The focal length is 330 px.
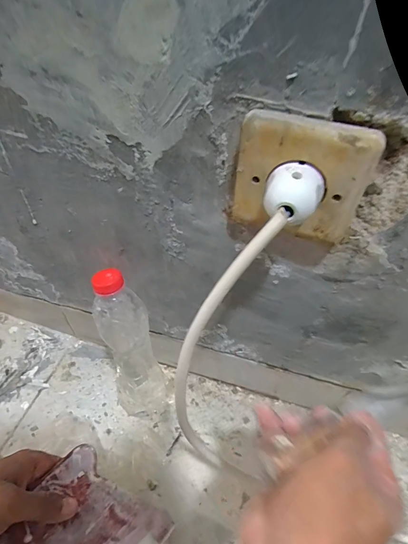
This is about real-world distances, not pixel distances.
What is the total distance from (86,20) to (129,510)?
39.9 centimetres

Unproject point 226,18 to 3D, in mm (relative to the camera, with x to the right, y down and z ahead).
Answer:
(12, -130, 167)

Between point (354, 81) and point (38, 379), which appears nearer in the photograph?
point (354, 81)

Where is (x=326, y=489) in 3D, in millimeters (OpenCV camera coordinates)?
(67, 120, 179)

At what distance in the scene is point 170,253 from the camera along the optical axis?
0.31 meters

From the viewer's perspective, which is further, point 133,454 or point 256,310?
point 133,454

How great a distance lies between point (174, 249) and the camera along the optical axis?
30.1cm

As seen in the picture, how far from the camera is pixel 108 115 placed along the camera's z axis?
0.23m

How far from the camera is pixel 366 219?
0.737 ft

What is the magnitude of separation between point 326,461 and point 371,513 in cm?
3.0

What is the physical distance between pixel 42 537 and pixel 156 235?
28.5cm

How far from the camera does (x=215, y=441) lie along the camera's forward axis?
1.428ft

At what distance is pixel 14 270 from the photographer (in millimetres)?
425

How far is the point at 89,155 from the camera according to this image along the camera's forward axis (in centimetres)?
25.8

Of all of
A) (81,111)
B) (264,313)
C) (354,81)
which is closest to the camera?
(354,81)

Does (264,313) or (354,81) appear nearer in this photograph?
(354,81)

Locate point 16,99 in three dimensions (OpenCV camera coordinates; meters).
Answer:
(-0.138, -0.127, 0.239)

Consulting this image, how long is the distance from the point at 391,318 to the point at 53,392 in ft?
1.46

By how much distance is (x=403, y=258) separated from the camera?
9.20 inches

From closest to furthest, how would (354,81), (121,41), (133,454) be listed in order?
(354,81) < (121,41) < (133,454)

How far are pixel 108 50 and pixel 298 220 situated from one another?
15.5 centimetres

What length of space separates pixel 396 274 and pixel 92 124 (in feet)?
0.83

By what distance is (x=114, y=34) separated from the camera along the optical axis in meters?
0.19
